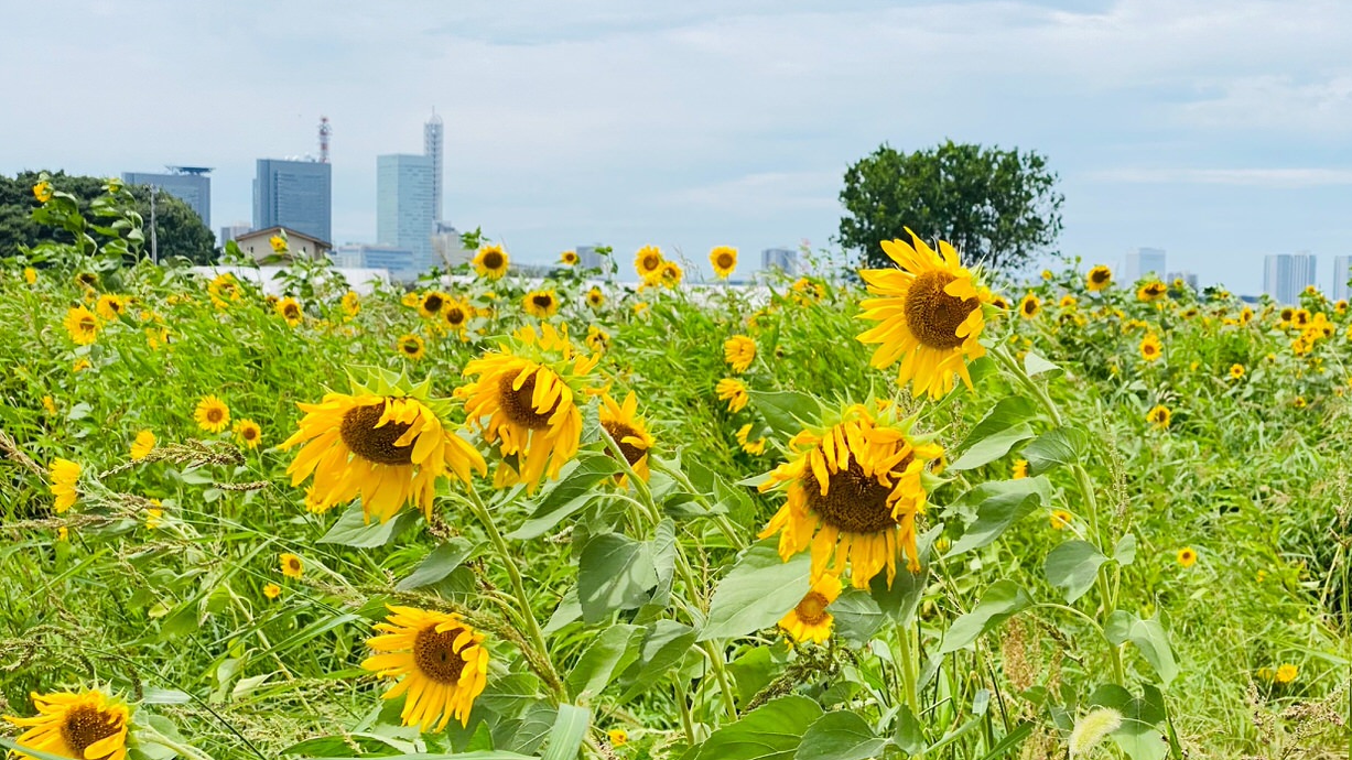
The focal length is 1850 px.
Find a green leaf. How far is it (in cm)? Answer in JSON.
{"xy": [756, 594], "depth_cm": 178.3}
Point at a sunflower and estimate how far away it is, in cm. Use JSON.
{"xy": [376, 453], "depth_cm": 195.6}
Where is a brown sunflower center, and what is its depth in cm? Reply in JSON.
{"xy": [853, 498], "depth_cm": 182.7}
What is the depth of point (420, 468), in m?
1.959
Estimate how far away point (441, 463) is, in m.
1.930
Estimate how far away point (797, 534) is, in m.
1.848
